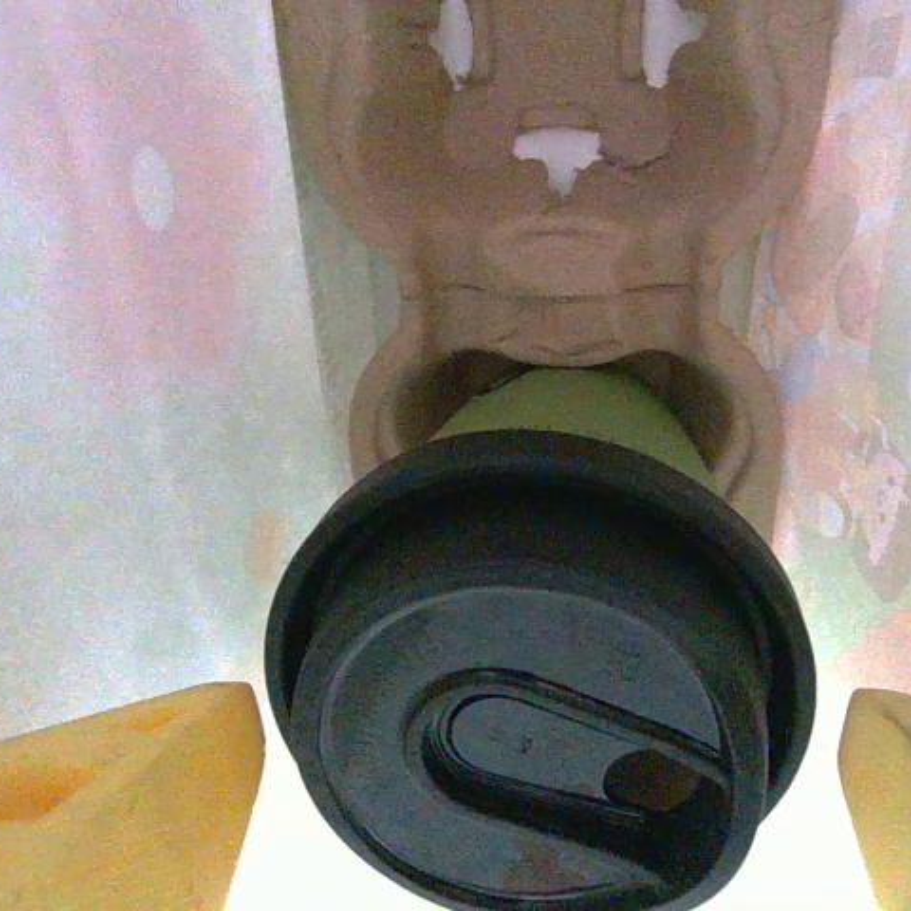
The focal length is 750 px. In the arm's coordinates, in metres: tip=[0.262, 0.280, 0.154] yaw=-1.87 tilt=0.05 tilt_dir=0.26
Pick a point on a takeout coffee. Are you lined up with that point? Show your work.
Takeout coffee: at (539, 665)
Going straight down, the gripper lands at: (557, 668)
Error right in the picture ≈ -0.002 m
Error up in the picture ≈ 0.000 m
Picture right, in the arm's axes = (cos(yaw), sin(yaw)) = (cos(-1.87), sin(-1.87)) = (-0.295, -0.956)
Picture up, in the arm's axes = (-sin(yaw), cos(yaw)) = (0.956, -0.295)
Move = error right × picture right + error up × picture up = -0.002 × (-0.295, -0.956) + 0.000 × (0.956, -0.295) = (0.001, 0.002) m
Target = tip + move = (0.262, 0.280) + (0.001, 0.002) = (0.263, 0.282) m
Distance to move = √(0.001² + 0.002²) = 0.002 m
Lined up (within 0.02 m)? 0.002 < 0.02, so yes
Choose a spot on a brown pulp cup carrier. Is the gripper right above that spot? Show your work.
Brown pulp cup carrier: at (553, 230)
Going straight down, the gripper lands at: (557, 668)
Error right in the picture ≈ -0.003 m
Error up in the picture ≈ 0.047 m
Picture right, in the arm's axes = (cos(yaw), sin(yaw)) = (cos(-1.87), sin(-1.87)) = (-0.295, -0.956)
Picture up, in the arm's axes = (-sin(yaw), cos(yaw)) = (0.956, -0.295)
Move = error right × picture right + error up × picture up = -0.003 × (-0.295, -0.956) + 0.047 × (0.956, -0.295) = (0.046, -0.011) m
Target = tip + move = (0.262, 0.280) + (0.046, -0.011) = (0.308, 0.269) m
Distance to move = √(0.046² + (-0.011)²) = 0.047 m
Lined up (within 0.02 m)? 0.047 ≥ 0.02, so no
